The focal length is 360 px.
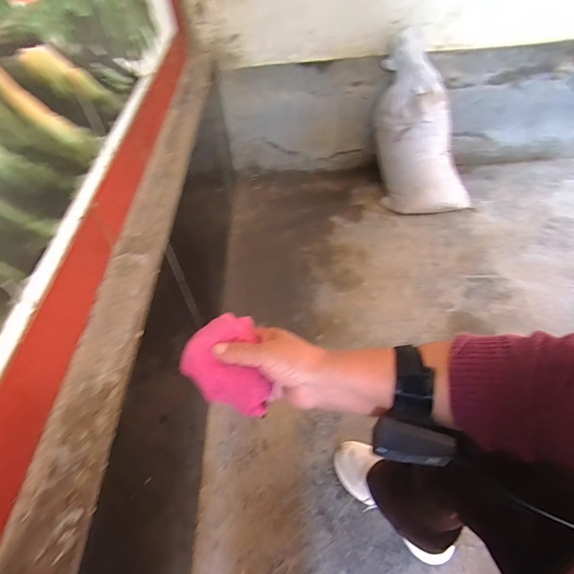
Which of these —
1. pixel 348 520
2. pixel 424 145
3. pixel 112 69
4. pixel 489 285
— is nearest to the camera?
pixel 112 69

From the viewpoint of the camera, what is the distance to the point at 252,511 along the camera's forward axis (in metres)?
0.719

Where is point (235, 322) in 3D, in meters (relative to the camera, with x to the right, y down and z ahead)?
(-0.059, 0.041, 0.417)

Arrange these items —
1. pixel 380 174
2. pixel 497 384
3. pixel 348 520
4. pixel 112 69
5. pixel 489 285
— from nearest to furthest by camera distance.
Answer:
pixel 497 384
pixel 112 69
pixel 348 520
pixel 489 285
pixel 380 174

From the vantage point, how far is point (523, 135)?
1230mm

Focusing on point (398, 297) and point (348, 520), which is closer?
point (348, 520)

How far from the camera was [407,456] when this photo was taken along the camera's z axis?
0.323 m

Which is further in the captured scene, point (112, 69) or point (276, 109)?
point (276, 109)

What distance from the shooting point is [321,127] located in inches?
49.21

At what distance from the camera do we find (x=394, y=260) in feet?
3.658

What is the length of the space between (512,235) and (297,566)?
106.3cm

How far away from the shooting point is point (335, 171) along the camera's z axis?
1.375 metres

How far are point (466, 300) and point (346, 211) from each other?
0.516 metres

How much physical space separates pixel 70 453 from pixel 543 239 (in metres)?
1.275

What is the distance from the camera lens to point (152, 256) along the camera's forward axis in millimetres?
560

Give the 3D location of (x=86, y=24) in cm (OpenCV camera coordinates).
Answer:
(-28.9, -38.0, 52.7)

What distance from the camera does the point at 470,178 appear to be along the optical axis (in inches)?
50.62

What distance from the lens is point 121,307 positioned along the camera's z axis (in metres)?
0.500

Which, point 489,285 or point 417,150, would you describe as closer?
point 489,285

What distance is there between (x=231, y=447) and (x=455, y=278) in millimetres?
753

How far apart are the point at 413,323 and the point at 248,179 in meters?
0.808

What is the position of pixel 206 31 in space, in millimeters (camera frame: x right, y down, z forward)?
(-233, -737, 1051)

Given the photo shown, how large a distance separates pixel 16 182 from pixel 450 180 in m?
1.153
